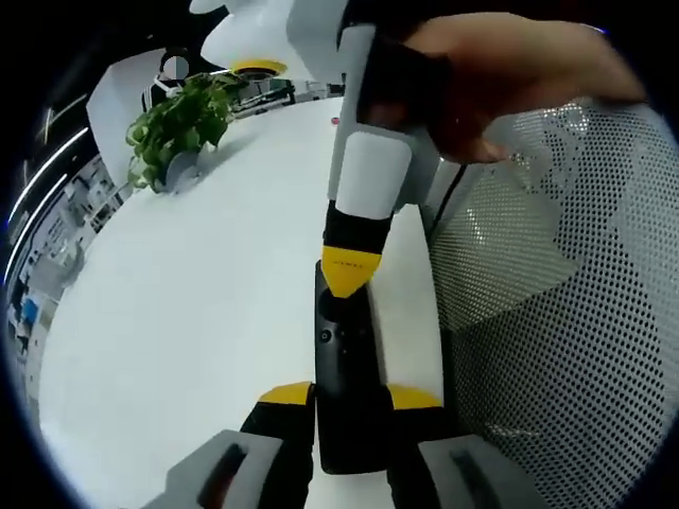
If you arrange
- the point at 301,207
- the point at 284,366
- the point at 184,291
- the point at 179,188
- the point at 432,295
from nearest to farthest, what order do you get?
the point at 284,366, the point at 432,295, the point at 184,291, the point at 301,207, the point at 179,188

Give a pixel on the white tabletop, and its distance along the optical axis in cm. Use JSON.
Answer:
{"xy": [179, 317], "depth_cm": 17.0}

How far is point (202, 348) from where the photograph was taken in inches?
5.85

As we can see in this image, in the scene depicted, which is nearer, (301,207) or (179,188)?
(301,207)

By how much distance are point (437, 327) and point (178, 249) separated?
0.319 meters

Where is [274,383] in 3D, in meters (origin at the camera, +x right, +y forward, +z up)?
(-0.052, 0.131, -0.075)

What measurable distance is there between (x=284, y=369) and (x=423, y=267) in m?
0.134

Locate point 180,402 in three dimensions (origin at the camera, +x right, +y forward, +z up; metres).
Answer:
(-0.136, 0.117, -0.104)

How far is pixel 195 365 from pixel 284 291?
0.335 feet

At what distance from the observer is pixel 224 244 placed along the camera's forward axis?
9.05 inches

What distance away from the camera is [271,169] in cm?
35.4

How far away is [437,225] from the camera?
21.3cm

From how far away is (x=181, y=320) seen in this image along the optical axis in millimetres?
167

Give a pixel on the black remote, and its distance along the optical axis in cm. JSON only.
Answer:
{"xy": [346, 371], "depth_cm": 11.0}

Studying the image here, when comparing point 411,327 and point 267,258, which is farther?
point 267,258

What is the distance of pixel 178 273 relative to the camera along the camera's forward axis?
0.687ft

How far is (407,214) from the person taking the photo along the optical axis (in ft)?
0.746

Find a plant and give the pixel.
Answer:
(176, 122)

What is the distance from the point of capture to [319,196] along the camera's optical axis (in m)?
0.268

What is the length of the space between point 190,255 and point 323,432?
0.254m
